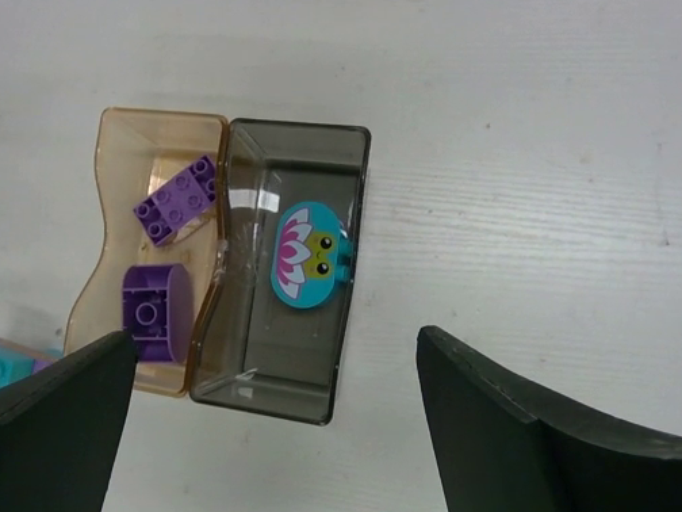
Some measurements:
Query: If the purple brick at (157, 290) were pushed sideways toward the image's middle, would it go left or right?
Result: Right.
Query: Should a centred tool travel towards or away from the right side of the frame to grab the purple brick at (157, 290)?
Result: Away from.
